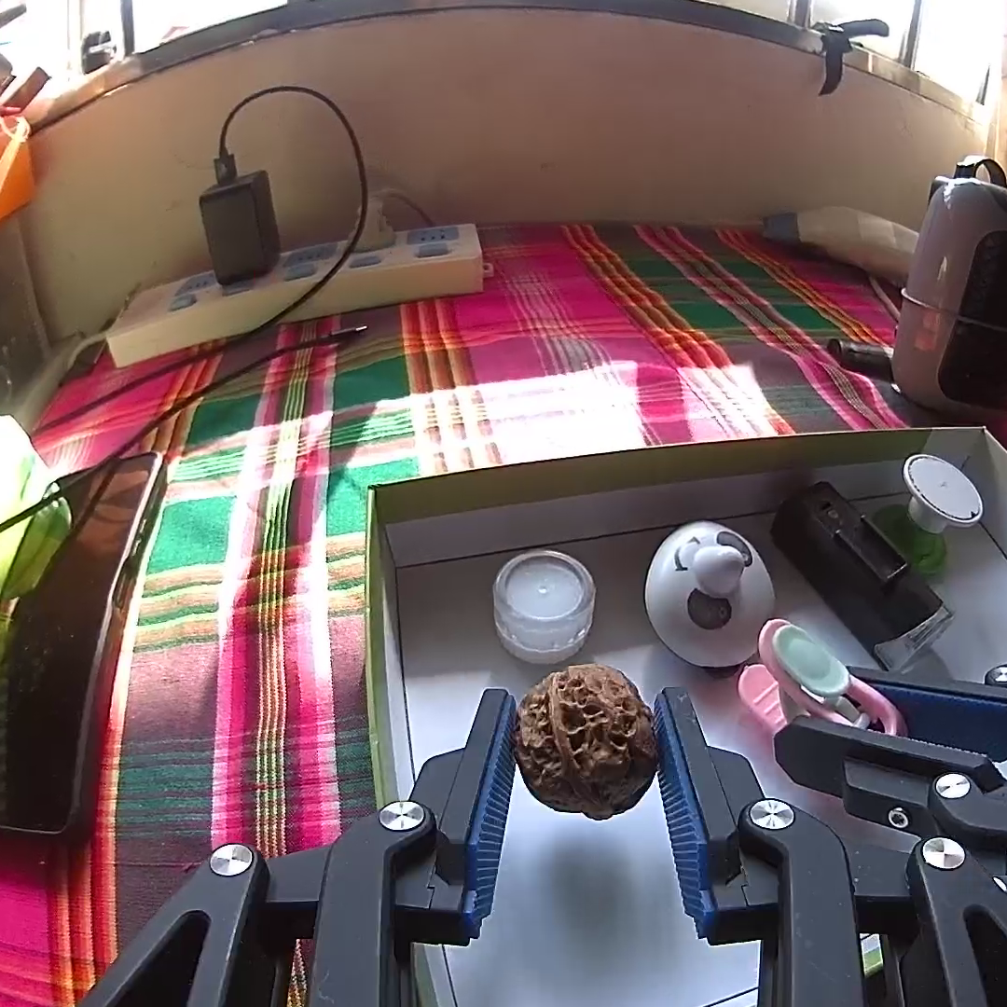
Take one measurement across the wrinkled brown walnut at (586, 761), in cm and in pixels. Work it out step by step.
Physical span ≈ 3.2 cm
Edge pixels: (574, 664), (594, 819)
Apparent span = √((594 − 574)² + (819 − 664)²) = 156 px
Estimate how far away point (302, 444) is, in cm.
21.6
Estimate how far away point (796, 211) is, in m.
0.448
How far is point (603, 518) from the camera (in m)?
0.180
